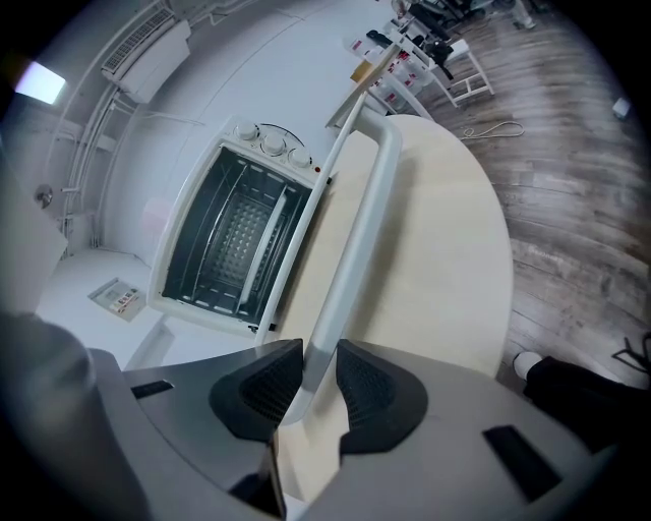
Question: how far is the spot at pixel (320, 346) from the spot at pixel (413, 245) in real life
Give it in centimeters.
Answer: 9.8cm

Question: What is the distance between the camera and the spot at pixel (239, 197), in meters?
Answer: 0.461m

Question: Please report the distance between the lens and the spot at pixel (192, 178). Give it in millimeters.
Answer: 211mm

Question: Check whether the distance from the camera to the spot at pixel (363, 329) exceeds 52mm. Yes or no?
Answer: yes

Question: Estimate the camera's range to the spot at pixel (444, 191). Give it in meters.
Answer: 0.089m

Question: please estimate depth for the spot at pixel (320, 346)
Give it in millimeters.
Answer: 101mm

